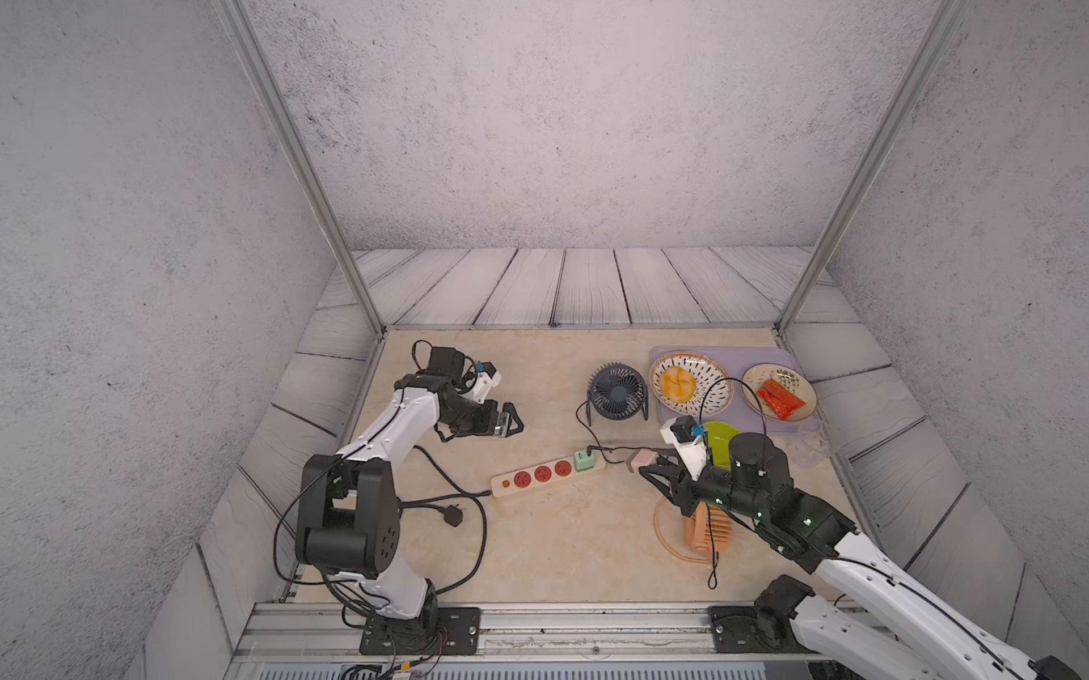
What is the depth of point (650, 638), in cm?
74.3
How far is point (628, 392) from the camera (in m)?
0.970
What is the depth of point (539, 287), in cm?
116.7
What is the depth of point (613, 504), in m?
0.901
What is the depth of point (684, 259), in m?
1.102
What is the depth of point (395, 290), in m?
1.175
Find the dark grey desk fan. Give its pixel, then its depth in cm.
(622, 379), 97.0 cm
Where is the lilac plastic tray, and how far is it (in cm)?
(739, 360), 112.0 cm
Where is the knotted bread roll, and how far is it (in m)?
(678, 385), 1.049 m
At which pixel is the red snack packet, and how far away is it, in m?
(772, 394), 1.045 m
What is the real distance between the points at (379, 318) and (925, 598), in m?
1.263
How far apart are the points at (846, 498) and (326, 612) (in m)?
1.055
